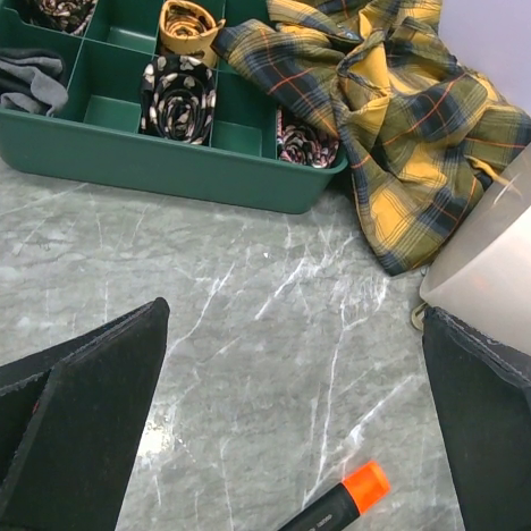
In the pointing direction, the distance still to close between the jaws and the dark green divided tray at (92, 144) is 8.3 inches.
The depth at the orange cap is 13.5 inches.
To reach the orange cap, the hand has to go right.
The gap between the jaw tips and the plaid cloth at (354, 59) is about 12.8 inches.
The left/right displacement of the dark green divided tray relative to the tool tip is 6.7 inches left.
